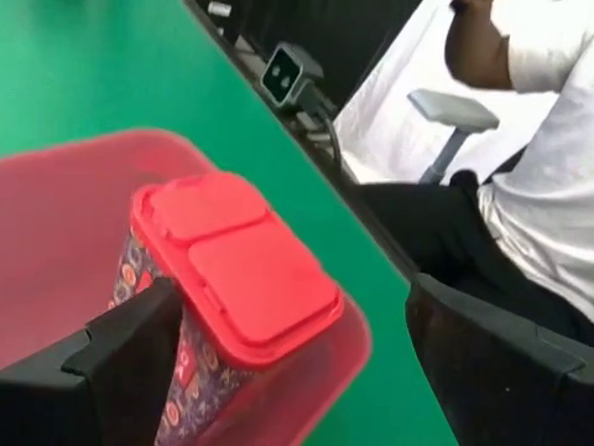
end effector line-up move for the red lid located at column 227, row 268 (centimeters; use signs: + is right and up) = -1.8, 0.8
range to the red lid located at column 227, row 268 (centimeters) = 10.9
